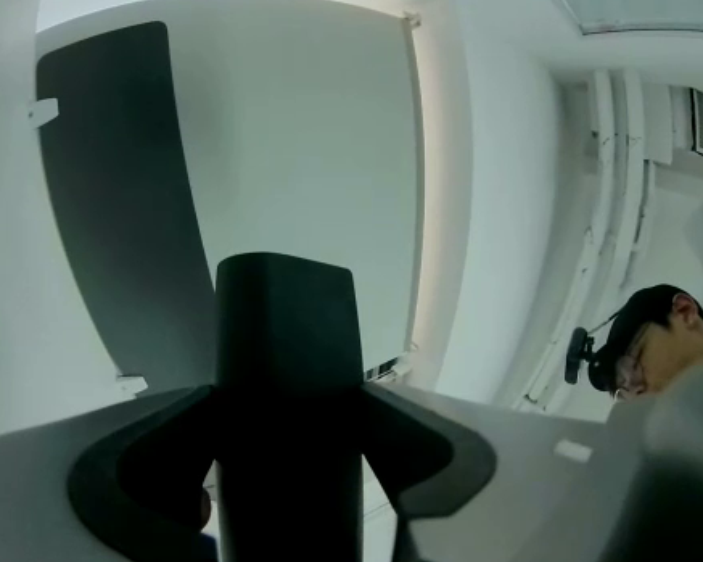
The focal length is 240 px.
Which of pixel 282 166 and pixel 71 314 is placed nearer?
pixel 71 314

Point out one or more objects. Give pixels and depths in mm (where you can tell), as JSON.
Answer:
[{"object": "dark panel", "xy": [110, 184], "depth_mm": 242}, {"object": "dark glasses case", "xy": [285, 345]}]

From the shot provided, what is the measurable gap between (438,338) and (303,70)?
3.562 ft

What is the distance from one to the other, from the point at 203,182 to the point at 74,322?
1.313 ft

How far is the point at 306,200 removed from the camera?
0.611 meters

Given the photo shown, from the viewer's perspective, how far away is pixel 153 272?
1.057 ft

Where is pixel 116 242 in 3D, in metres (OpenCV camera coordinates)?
(-0.375, -0.063, 0.275)

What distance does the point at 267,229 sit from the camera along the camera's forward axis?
23.03 inches

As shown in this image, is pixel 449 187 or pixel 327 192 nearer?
pixel 327 192

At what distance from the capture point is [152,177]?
0.899ft

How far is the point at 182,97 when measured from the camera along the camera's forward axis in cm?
37.1

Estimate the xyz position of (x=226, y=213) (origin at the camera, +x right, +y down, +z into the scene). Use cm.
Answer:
(-29.6, -16.5, 51.7)

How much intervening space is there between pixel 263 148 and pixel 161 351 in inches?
20.14

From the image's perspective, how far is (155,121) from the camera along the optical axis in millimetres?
246

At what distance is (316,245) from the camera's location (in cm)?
67.1

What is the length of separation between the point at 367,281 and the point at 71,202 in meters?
0.780

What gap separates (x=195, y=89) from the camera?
37.9 cm

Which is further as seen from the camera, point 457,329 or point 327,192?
point 457,329
